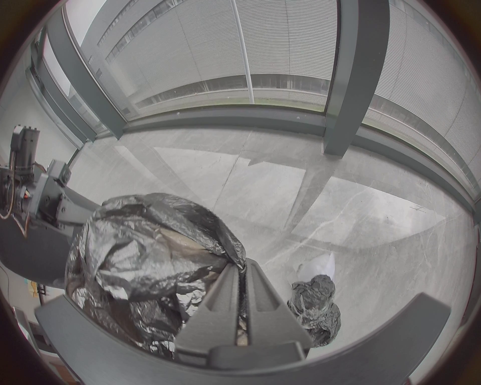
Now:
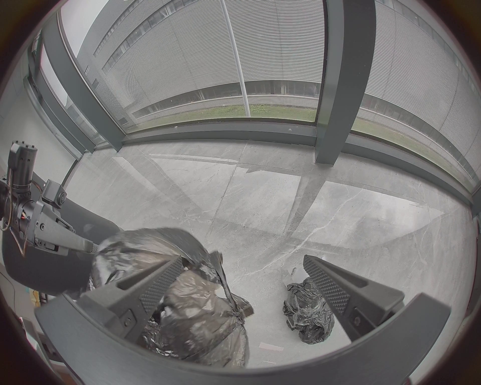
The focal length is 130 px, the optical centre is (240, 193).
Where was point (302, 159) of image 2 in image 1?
[310, 148]
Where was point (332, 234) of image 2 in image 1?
[341, 229]
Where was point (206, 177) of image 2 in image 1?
[207, 164]
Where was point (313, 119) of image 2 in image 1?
[322, 109]
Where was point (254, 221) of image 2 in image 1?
[257, 212]
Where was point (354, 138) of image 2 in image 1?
[364, 131]
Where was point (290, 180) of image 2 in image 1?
[297, 170]
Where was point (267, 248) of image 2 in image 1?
[270, 241]
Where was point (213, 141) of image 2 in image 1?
[216, 128]
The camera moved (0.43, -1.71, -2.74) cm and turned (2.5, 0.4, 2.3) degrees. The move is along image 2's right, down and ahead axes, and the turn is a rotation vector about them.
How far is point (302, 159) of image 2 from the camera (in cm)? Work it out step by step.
Same point in image 1: (310, 148)
Lens distortion: too large to triangulate
Depth ≈ 40.0 cm
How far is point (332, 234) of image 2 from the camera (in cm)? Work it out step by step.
Same point in image 1: (341, 229)
Lens distortion: too large to triangulate
Depth ≈ 27.0 cm
